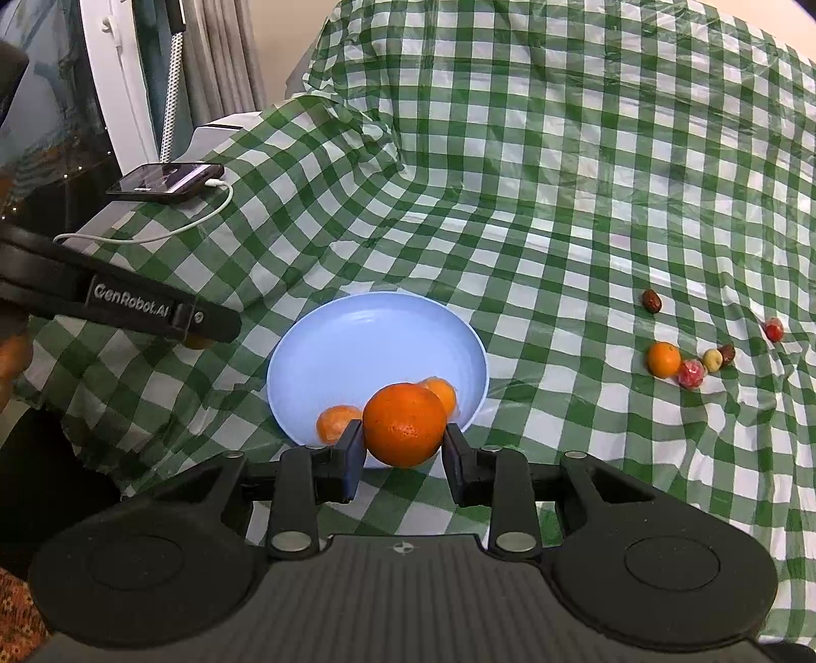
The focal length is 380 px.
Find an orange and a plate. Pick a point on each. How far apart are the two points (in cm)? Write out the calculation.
Orange: at (403, 417), depth ≈ 13.6 cm
Plate: at (358, 343), depth ≈ 38.6 cm
Gap in the image plane ≈ 5.3 cm
Depth gap = 38.6 − 13.6 = 25.0 cm
Distance = √(gap in the image plane² + depth gap²) = √(5.3² + 25.0²) = 25.6 cm
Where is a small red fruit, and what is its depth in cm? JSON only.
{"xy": [692, 371], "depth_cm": 31.3}
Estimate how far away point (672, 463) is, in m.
0.252
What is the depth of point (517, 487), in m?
0.077
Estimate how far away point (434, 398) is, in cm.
14.7
